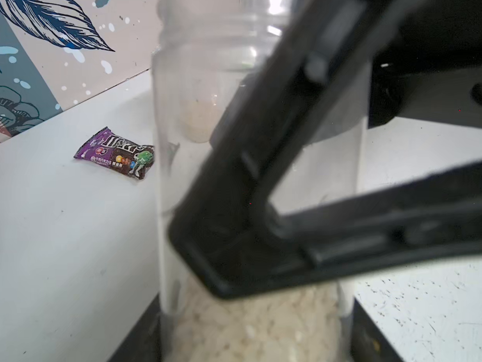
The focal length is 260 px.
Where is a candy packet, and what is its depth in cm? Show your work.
Location: (115, 153)
Opposite edges: (110, 169), (121, 137)
Size in pixels = sqrt((121 - 110)^2 + (169 - 137)^2) = 34 px
Real size: about 4.5 cm
Distance = focal length * real size / size in pixels = 260 * 4.5 / 34 = 34.4 cm
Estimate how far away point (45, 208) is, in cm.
32.5
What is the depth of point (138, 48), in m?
0.605
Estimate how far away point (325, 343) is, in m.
0.064
